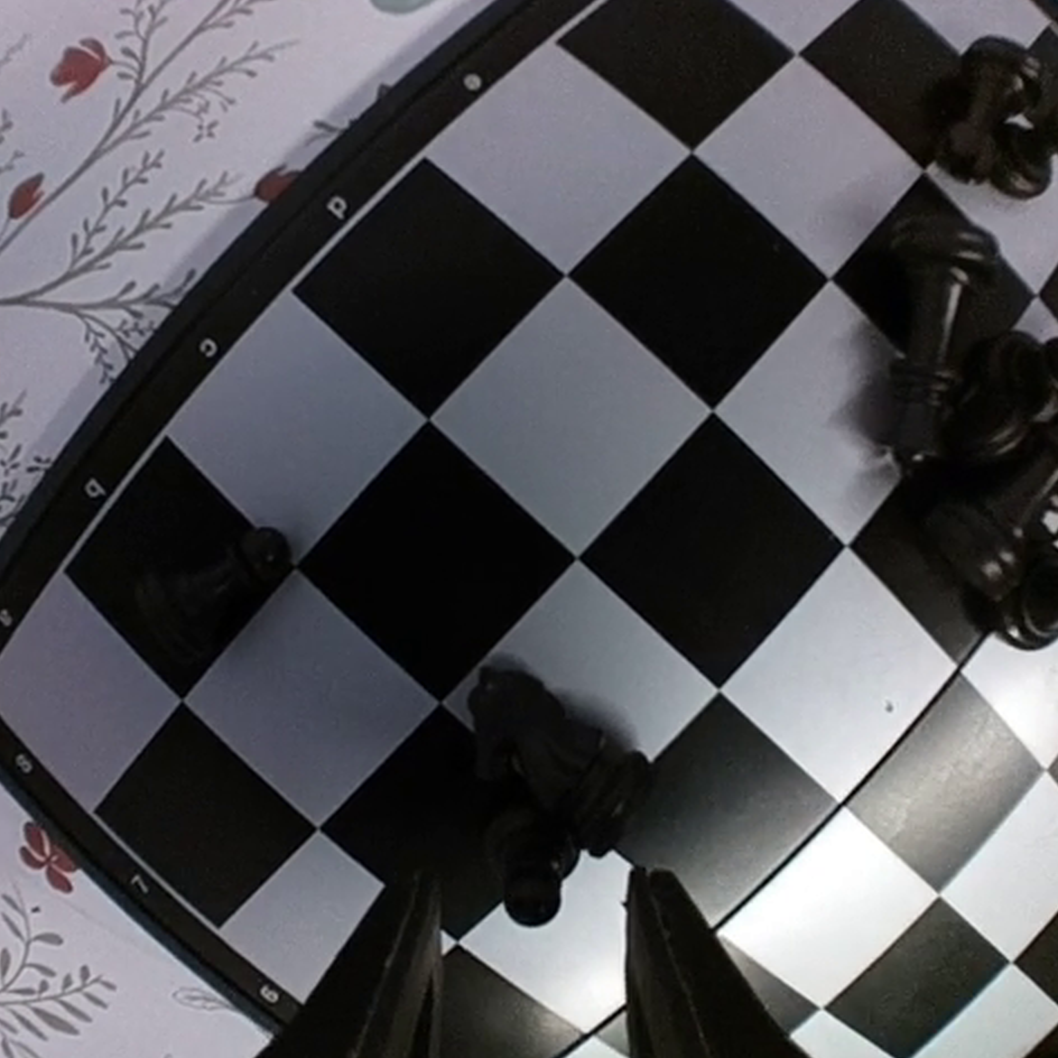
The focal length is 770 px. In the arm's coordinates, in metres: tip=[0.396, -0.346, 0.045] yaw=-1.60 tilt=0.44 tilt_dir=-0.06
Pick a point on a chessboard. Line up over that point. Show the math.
Chessboard: at (545, 357)
Where the gripper would land: (533, 873)
Gap right in the picture ~ 0.003 m
Gap up in the picture ~ 0.076 m
Picture right, in the arm's axes = (cos(yaw), sin(yaw)) = (cos(-1.60), sin(-1.60)) = (-0.029, -1.000)
Picture up, in the arm's axes = (-sin(yaw), cos(yaw)) = (1.000, -0.029)
Move = gap right * picture right + gap up * picture up = 0.003 * (-0.029, -1.000) + 0.076 * (1.000, -0.029) = (0.076, -0.005) m
Goal = tip + move = (0.396, -0.346) + (0.076, -0.005) = (0.472, -0.351) m
Distance to move = sqrt(0.076**2 + (-0.005)**2) = 0.076 m
Lined up to begin with (within 0.02 m)? 0.076 >= 0.02, so no
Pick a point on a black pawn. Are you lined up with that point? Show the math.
Black pawn: at (191, 610)
Where the gripper would land: (533, 873)
Gap right in the picture ~ -0.054 m
Gap up in the picture ~ 0.036 m
Picture right, in the arm's axes = (cos(yaw), sin(yaw)) = (cos(-1.60), sin(-1.60)) = (-0.029, -1.000)
Picture up, in the arm's axes = (-sin(yaw), cos(yaw)) = (1.000, -0.029)
Move = gap right * picture right + gap up * picture up = -0.054 * (-0.029, -1.000) + 0.036 * (1.000, -0.029) = (0.038, 0.053) m
Goal = tip + move = (0.396, -0.346) + (0.038, 0.053) = (0.434, -0.293) m
Distance to move = sqrt(0.038**2 + 0.053**2) = 0.065 m
Lined up (within 0.02 m)? 0.065 >= 0.02, so no
